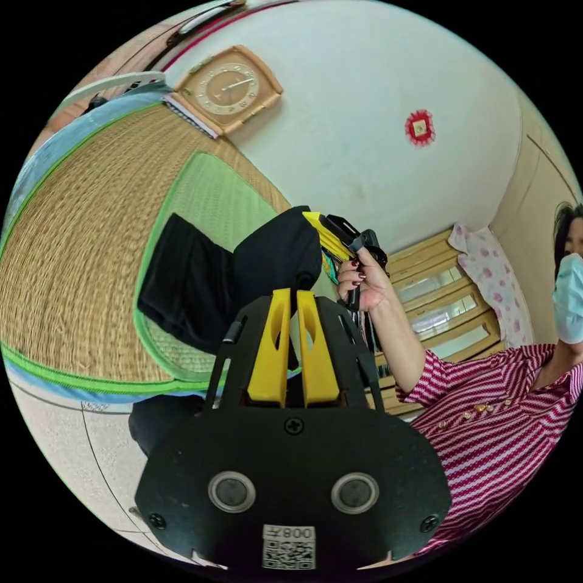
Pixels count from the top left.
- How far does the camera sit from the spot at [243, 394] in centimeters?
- Approx. 6.1 centimeters
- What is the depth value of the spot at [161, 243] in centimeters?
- Approx. 22.5 centimeters
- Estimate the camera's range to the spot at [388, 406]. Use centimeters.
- Approx. 152.7 centimeters
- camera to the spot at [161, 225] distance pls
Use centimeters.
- Approx. 24.2 centimeters
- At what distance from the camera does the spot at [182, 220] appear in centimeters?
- Approx. 27.8 centimeters
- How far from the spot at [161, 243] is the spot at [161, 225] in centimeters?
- Approx. 5.0 centimeters
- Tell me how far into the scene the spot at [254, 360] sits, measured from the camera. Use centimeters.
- Approx. 7.3 centimeters
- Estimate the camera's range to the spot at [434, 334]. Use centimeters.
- Approx. 142.5 centimeters
